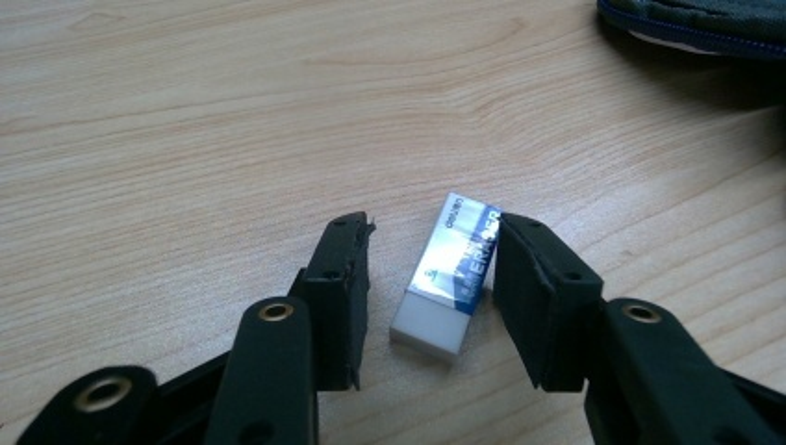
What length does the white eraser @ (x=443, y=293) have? 1.7 inches.
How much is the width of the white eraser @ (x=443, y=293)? 0.6 inches.
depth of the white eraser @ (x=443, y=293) 3.8 inches.
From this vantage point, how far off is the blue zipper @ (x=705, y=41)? 5.1 inches.
